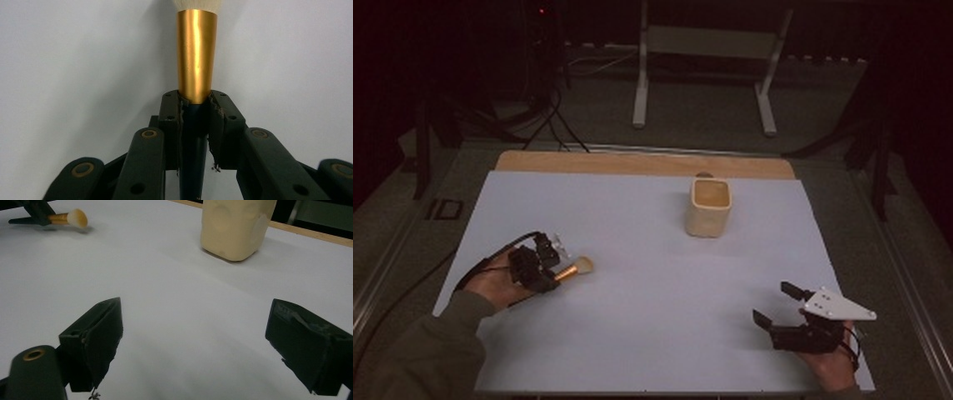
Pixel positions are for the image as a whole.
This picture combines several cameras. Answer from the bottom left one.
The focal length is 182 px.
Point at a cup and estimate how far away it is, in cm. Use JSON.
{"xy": [235, 225], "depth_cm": 23.4}
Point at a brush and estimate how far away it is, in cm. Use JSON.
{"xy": [71, 217], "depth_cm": 32.5}
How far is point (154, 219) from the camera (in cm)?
40.9
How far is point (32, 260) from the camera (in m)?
0.285
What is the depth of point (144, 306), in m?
0.211
